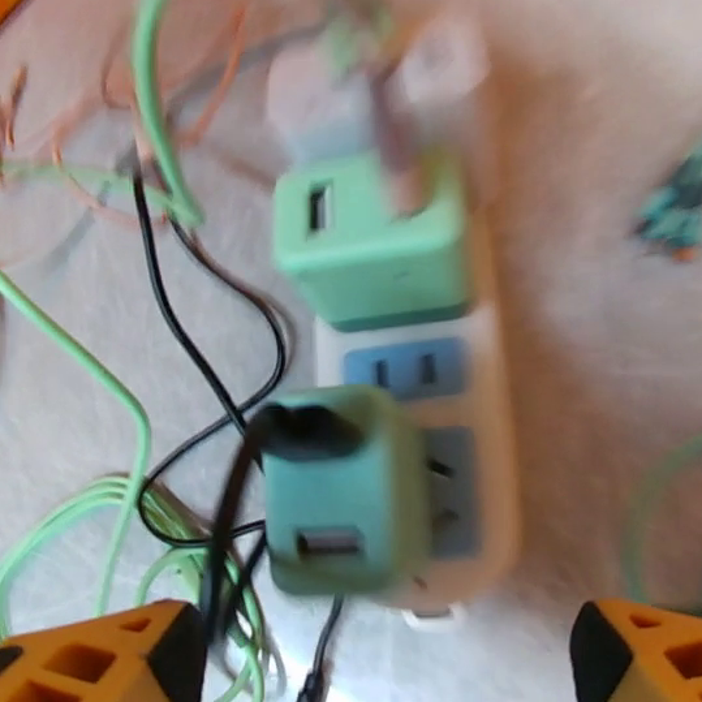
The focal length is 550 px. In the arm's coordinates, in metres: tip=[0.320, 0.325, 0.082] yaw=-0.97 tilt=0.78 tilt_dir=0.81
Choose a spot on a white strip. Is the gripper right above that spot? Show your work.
White strip: at (486, 438)
Going straight down, the gripper lands at: (431, 580)
Error right in the picture ≈ 0.014 m
Error up in the picture ≈ 0.036 m
Picture right, in the arm's axes = (cos(yaw), sin(yaw)) = (cos(-0.97), sin(-0.97)) = (0.565, -0.825)
Picture up, in the arm's axes = (-sin(yaw), cos(yaw)) = (0.825, 0.565)
Move = error right × picture right + error up × picture up = 0.014 × (0.565, -0.825) + 0.036 × (0.825, 0.565) = (0.038, 0.009) m
New position = tip + move = (0.320, 0.325) + (0.038, 0.009) = (0.358, 0.334) m
Length of the move = √(0.038² + 0.009²) = 0.039 m
Lined up (within 0.02 m)? 0.039 ≥ 0.02, so no
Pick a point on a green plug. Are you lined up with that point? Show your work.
Green plug: at (345, 507)
Going straight down, the gripper lands at: (431, 580)
Error right in the picture ≈ -0.009 m
Error up in the picture ≈ 0.020 m
Picture right, in the arm's axes = (cos(yaw), sin(yaw)) = (cos(-0.97), sin(-0.97)) = (0.565, -0.825)
Picture up, in the arm's axes = (-sin(yaw), cos(yaw)) = (0.825, 0.565)
Move = error right × picture right + error up × picture up = -0.009 × (0.565, -0.825) + 0.020 × (0.825, 0.565) = (0.011, 0.019) m
New position = tip + move = (0.320, 0.325) + (0.011, 0.019) = (0.331, 0.344) m
Length of the move = √(0.011² + 0.019²) = 0.022 m
Lined up (within 0.02 m)? 0.022 ≥ 0.02, so no
